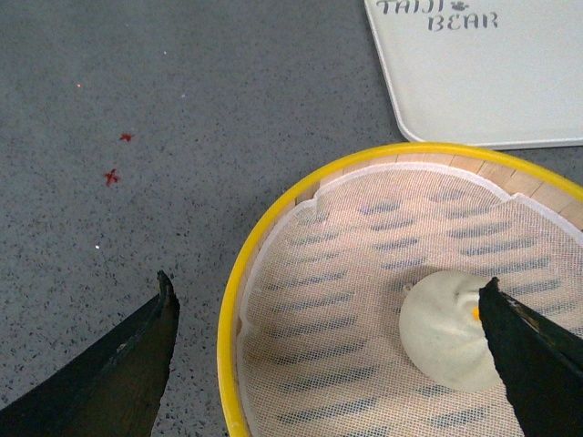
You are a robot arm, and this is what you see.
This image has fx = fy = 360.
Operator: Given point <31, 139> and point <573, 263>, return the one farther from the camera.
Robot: Point <31, 139> sits farther back.
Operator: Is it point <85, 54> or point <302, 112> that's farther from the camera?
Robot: Point <85, 54> is further.
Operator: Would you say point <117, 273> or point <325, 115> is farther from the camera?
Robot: Point <325, 115>, I'd say.
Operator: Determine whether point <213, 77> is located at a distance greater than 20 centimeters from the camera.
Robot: yes
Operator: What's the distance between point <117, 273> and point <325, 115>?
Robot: Estimated: 22 centimeters.
